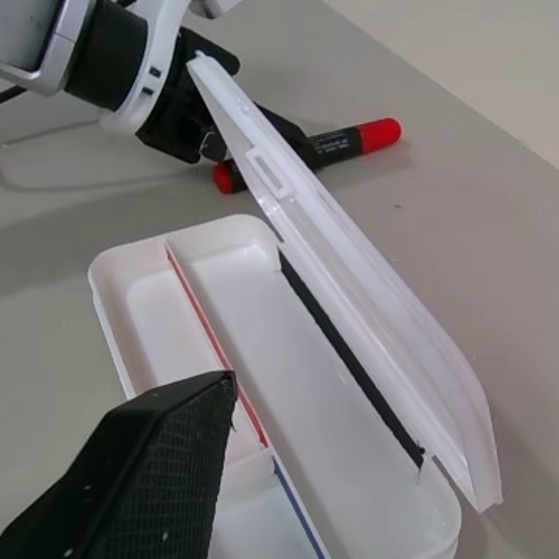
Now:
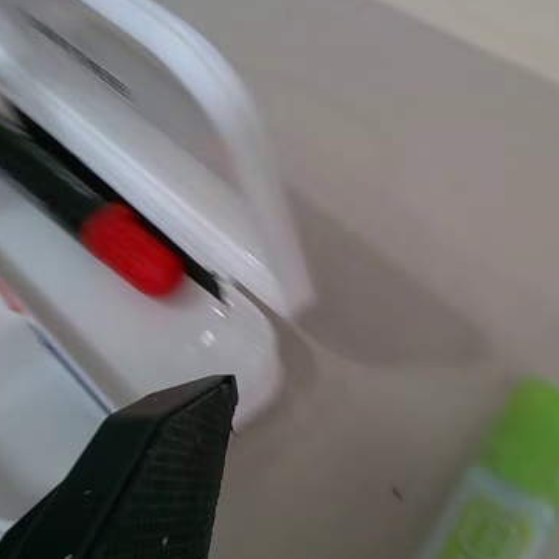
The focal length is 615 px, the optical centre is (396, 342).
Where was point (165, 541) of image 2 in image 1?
on the gripper
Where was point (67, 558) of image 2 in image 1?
on the gripper
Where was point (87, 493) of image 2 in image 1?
on the gripper
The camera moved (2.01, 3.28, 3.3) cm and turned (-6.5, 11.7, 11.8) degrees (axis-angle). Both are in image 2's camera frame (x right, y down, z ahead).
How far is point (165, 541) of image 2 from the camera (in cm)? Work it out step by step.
Match in image 1: it moves with the camera, so can't triangulate
Estimated depth ≈ 7.1 cm
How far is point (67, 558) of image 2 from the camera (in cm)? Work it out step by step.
Match in image 1: it moves with the camera, so can't triangulate
Estimated depth ≈ 5.6 cm
